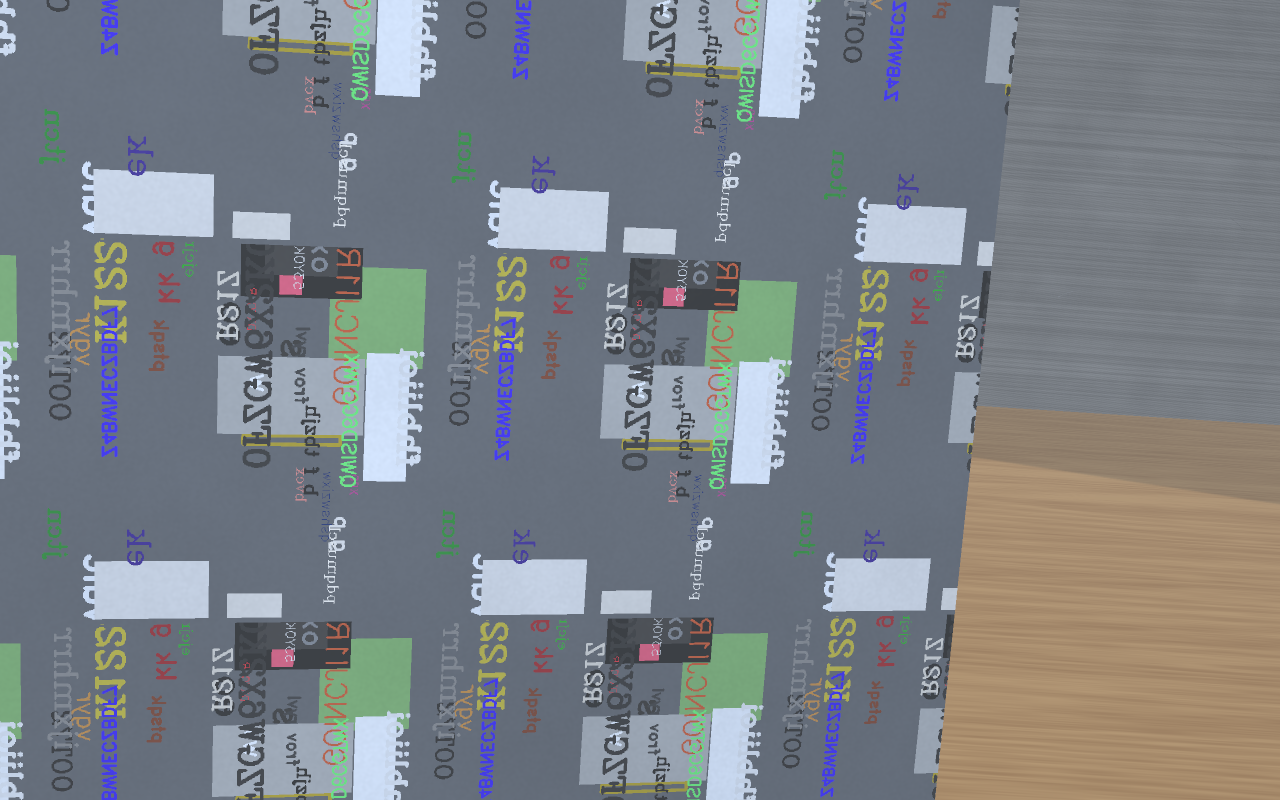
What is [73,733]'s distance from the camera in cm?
26.5

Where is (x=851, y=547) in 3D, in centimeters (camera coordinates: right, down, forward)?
(3.5, 2.5, 28.7)

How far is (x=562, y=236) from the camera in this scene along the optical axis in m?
0.265

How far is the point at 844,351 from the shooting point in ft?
0.916

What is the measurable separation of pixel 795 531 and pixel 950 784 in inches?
6.42

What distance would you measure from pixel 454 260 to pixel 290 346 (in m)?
0.028

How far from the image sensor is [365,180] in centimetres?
25.7

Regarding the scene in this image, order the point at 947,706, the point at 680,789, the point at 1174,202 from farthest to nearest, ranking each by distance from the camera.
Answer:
the point at 1174,202 → the point at 947,706 → the point at 680,789

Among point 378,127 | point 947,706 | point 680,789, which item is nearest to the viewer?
point 378,127

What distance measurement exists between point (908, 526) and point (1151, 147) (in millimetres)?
746

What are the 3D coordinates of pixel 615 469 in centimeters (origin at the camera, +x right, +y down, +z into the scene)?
(-0.4, 1.1, 27.5)

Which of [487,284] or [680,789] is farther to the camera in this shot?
[680,789]

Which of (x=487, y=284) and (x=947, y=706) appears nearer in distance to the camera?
(x=487, y=284)

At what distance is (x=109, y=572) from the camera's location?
26.1 centimetres

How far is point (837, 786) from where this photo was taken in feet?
0.971

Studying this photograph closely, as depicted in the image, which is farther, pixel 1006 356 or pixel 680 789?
pixel 1006 356

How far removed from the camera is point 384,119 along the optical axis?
0.256 meters

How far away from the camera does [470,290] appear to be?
0.264 m

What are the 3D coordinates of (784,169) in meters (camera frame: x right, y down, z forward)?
(0.023, -0.036, 0.270)

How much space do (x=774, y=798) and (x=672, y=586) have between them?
43 millimetres

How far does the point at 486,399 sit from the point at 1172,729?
0.275 metres

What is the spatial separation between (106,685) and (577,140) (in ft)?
0.365

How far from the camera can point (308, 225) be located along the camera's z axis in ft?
0.842
